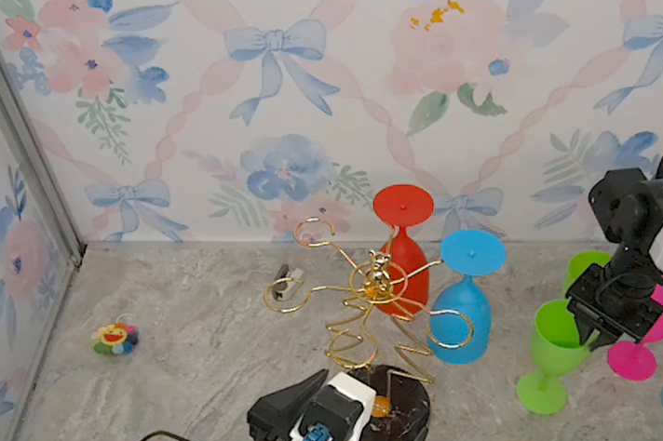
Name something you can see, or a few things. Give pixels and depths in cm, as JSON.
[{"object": "red wine glass", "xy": [400, 207], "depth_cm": 86.0}, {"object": "colourful small toy", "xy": [115, 340], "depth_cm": 108.9}]
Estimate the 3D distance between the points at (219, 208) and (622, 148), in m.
0.68
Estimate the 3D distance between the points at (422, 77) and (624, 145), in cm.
35.3
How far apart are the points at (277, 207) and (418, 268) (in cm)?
47.5
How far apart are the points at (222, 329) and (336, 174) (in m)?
0.32
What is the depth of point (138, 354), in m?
1.09
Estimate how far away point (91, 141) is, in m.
1.10
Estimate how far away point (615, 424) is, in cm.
101.7
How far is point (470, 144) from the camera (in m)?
1.12
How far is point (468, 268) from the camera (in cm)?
80.6
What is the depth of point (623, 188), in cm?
76.3
